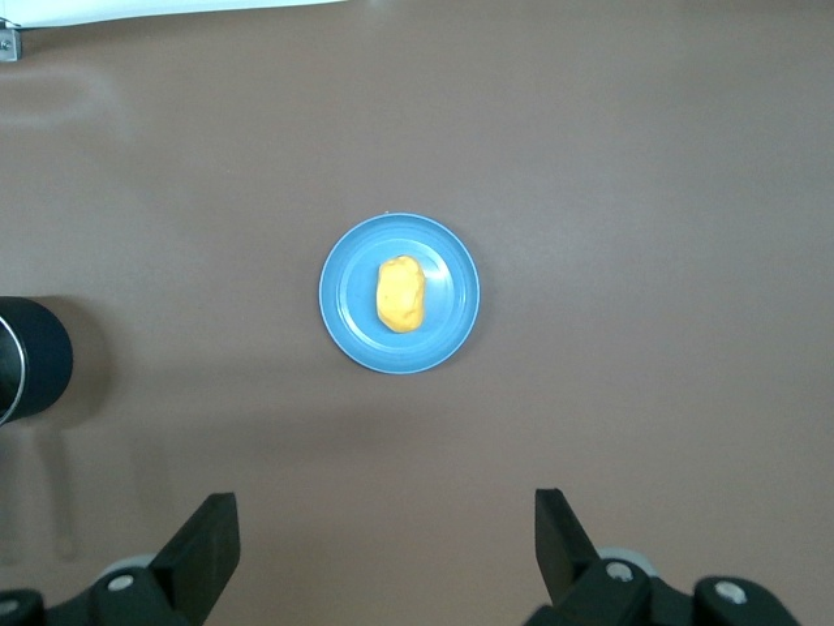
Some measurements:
What forward distance along the tool axis separates the fingertips from the yellow potato, in cm? Format: JSON Answer: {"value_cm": 43.1}
Where does the yellow potato lie vertically with respect to the gripper's line of approach, according to the wrist camera, in cm? Format: JSON Use signs: + is up. Answer: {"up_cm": 4.4}
